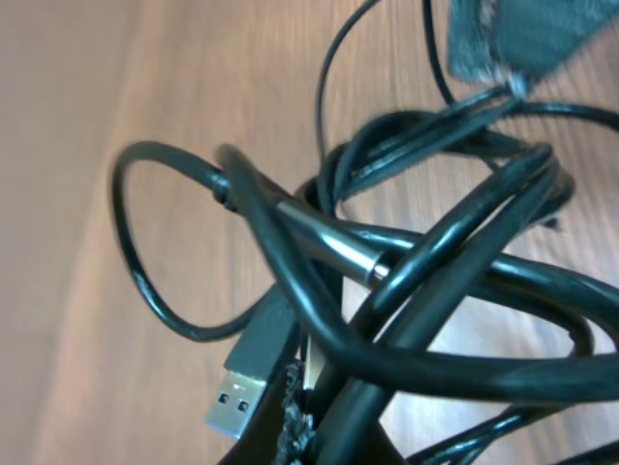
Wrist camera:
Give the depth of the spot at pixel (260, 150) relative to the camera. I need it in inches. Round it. Its depth is about 19 in.
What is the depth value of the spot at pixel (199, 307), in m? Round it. 0.46 m.
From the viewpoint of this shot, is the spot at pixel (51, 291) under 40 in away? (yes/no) yes
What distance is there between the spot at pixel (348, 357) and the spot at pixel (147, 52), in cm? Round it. Around 72 cm, point to point.
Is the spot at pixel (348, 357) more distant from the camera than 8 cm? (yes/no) no
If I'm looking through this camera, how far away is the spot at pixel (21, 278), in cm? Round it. About 52 cm.
